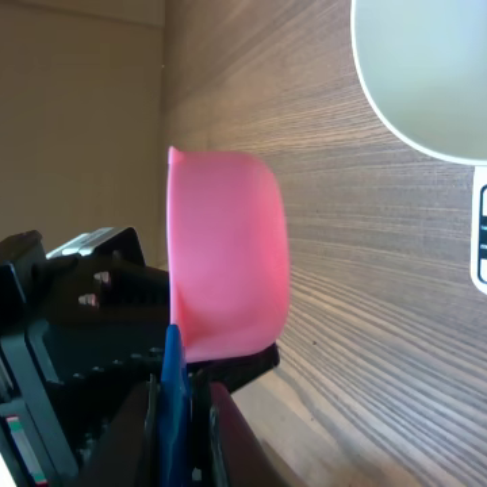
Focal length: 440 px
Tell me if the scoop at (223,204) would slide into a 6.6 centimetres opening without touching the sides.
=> yes
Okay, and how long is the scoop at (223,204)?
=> ~6.1 centimetres
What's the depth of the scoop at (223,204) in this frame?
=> ~12.6 centimetres
